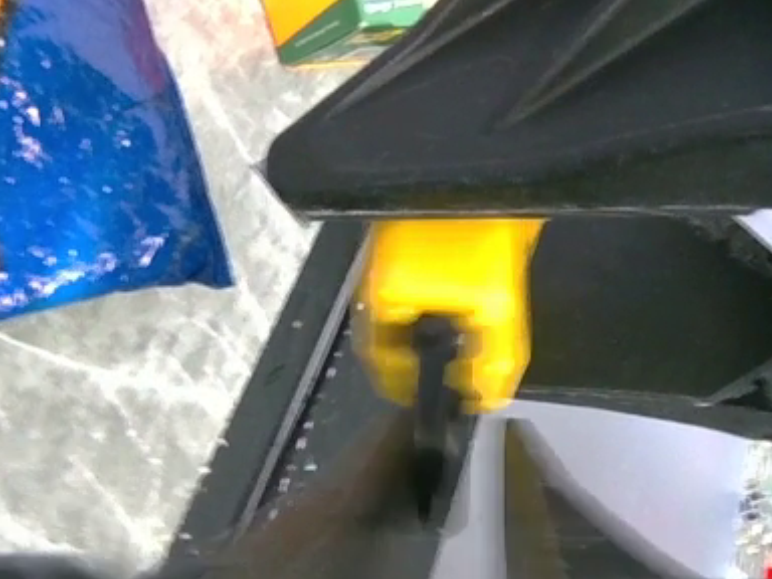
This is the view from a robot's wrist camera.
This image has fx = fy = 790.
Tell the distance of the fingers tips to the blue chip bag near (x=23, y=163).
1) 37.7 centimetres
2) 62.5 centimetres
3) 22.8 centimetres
3
